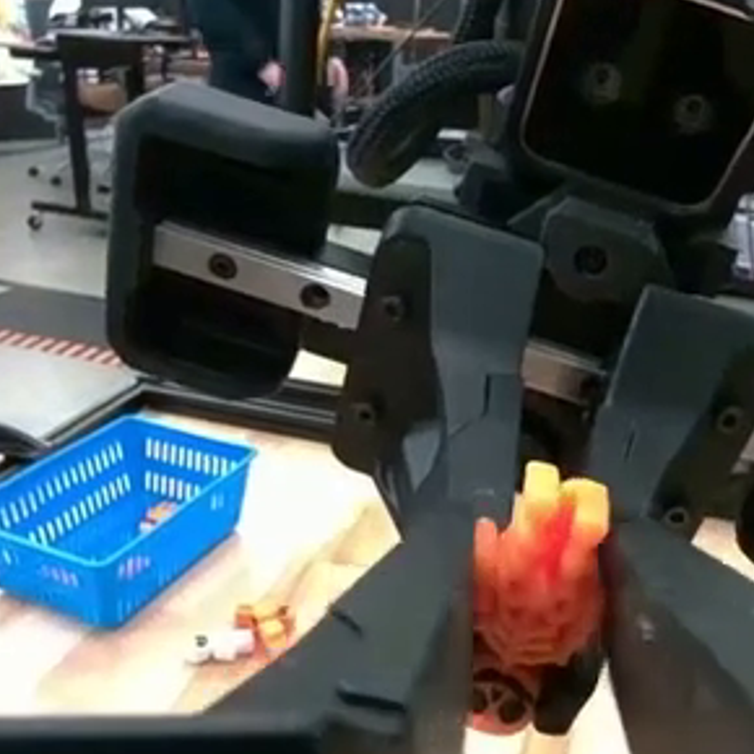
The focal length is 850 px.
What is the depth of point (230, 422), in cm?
71.5
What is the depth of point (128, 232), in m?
0.166
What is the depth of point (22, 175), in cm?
514.0
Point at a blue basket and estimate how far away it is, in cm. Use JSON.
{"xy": [102, 568], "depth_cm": 45.0}
